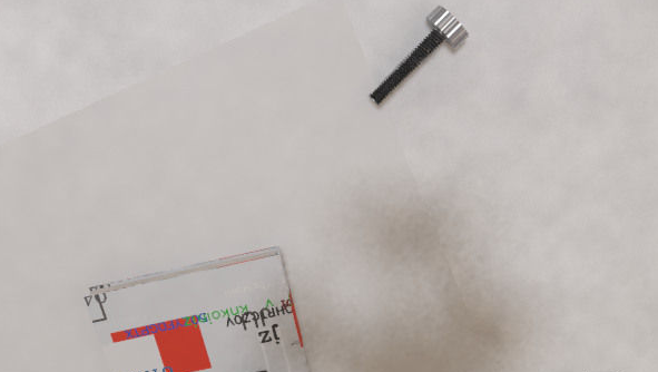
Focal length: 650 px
Question: What's the straight distance from the bolt at [425, 48] over to the spot at [137, 40] (inches)?
Answer: about 6.4 inches

Question: Checking: how far is the book at [204, 353] from my camera right now (inches)?
Answer: about 16.3 inches

Question: What is the depth value of the spot at [135, 235] (inches)?
Answer: about 15.8 inches

Question: Check whether the distance from the camera to the bolt at [425, 48] exceeds 8 inches.
Answer: yes

Question: Does the spot at [640, 204] appear deeper in the image than the spot at [67, 23]?
Answer: yes

Question: What is the depth value of the spot at [137, 40] (inches)?
Answer: about 14.4 inches

Question: Depth to the spot at [612, 68], please. In inches, please.
Answer: about 15.5 inches

